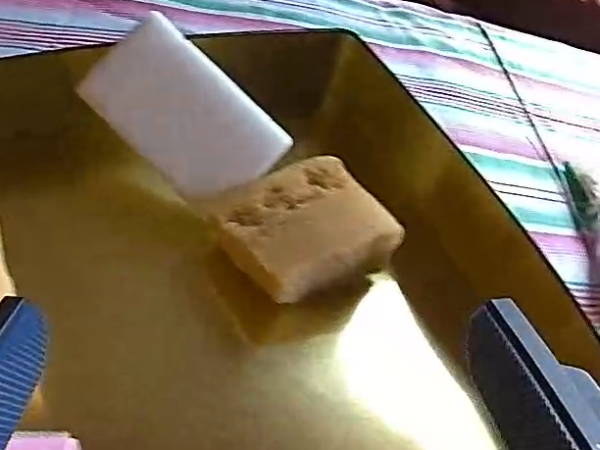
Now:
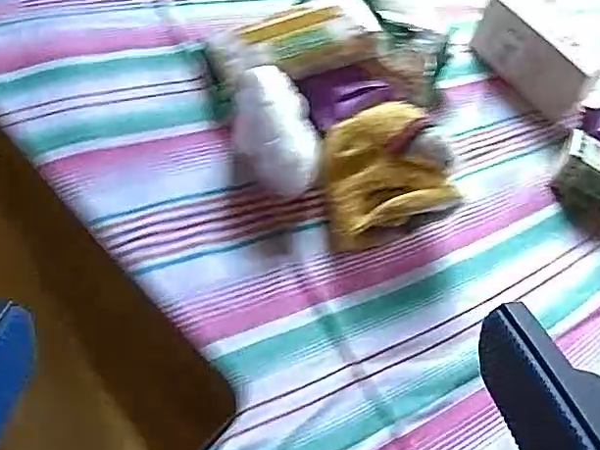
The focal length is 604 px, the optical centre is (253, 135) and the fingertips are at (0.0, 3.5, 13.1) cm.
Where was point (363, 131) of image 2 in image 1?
out of view
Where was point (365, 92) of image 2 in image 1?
out of view
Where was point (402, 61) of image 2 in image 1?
out of view
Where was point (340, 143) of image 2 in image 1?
out of view
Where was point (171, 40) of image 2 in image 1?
[546, 156]
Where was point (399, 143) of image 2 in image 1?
out of view
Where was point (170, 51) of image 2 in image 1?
[545, 165]
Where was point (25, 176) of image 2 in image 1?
[512, 235]
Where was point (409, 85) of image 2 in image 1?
out of view
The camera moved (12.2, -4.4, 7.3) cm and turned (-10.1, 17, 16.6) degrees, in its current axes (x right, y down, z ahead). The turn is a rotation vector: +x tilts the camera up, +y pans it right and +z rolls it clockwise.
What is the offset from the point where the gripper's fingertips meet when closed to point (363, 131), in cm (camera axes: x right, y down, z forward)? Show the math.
In image 1: out of view, so can't triangulate
Depth ≈ 29.0 cm
Right of the camera = (x - centre x) * depth / focal length = (363 - 253) * 29.0 / 604 = 5.3 cm
Down from the camera = (y - centre y) * depth / focal length = (131 - 135) * 29.0 / 604 = -0.2 cm
Offset = (right, down, depth) - fingertips = (5.3, -0.2, 29.0) - (0.0, 3.5, 13.1) = (5.3, -3.7, 15.9) cm
Would the fingertips close on that exact spot? no
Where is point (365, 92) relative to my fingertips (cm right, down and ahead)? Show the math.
In image 1: out of view, so can't triangulate
Depth ≈ 32.4 cm
Right of the camera = (x - centre x) * depth / focal length = (365 - 253) * 32.4 / 604 = 6.0 cm
Down from the camera = (y - centre y) * depth / focal length = (92 - 135) * 32.4 / 604 = -2.3 cm
Offset = (right, down, depth) - fingertips = (6.0, -2.3, 32.4) - (0.0, 3.5, 13.1) = (6.0, -5.8, 19.3) cm
Would the fingertips close on that exact spot? no
